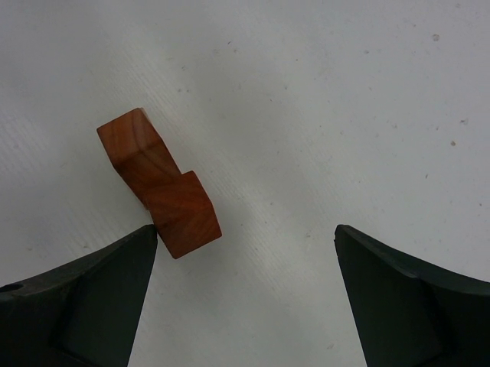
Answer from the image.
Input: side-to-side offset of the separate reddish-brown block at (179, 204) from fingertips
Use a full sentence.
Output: To line the gripper up with the separate reddish-brown block at (179, 204), it needs to move 3.7 cm left.
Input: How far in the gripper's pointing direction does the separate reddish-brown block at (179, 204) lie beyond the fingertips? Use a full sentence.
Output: The separate reddish-brown block at (179, 204) lies ahead of the gripper tips, along the gripper axis, by 1.4 cm.
